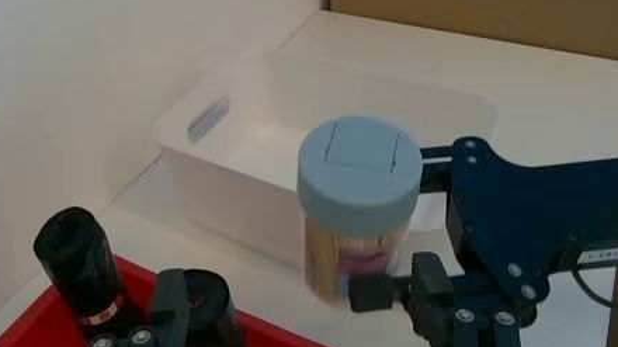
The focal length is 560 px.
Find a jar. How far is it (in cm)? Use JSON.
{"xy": [360, 162], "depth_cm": 23.1}
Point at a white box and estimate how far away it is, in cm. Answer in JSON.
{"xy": [232, 139], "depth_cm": 66.2}
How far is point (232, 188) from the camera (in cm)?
50.3
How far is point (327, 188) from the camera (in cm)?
22.1
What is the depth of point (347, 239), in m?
0.227
